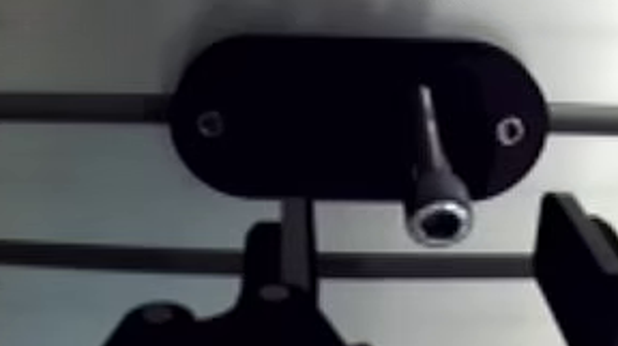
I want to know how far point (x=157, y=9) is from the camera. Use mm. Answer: 219 millimetres
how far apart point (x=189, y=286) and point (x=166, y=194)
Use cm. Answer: 3.3 centimetres
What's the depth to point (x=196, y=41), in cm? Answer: 22.2 centimetres
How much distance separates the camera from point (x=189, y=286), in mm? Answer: 256 millimetres
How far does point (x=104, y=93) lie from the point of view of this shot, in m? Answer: 0.229 metres
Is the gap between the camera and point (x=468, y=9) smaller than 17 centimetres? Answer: no
